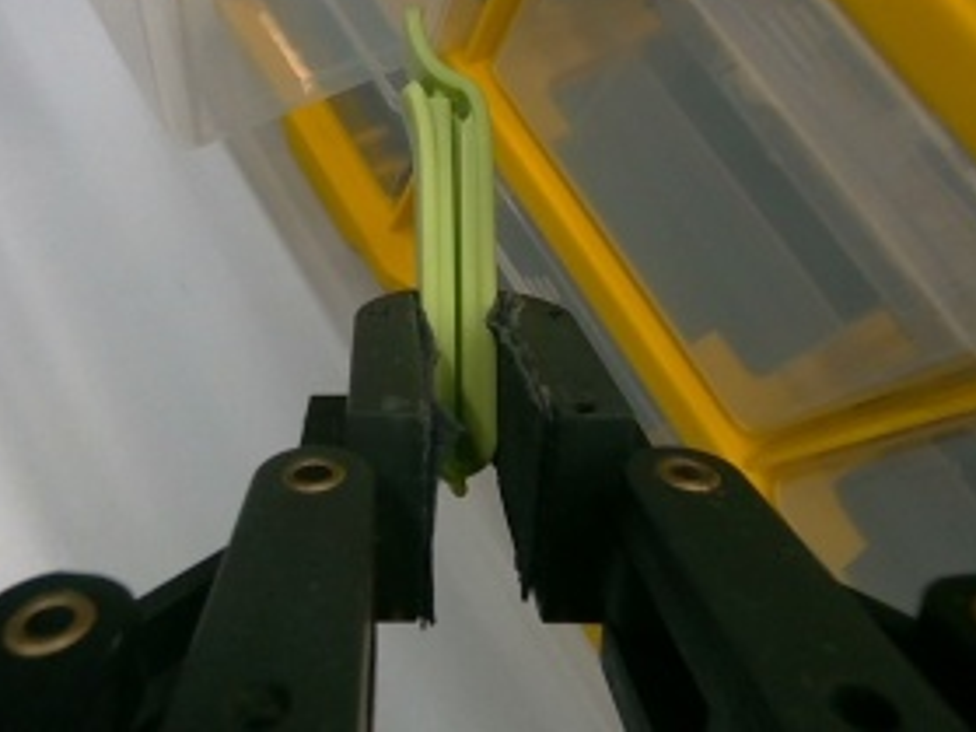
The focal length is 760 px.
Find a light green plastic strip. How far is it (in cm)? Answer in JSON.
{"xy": [442, 106], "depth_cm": 8.6}
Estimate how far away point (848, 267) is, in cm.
13.7
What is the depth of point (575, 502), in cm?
7.5
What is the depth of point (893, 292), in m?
0.13
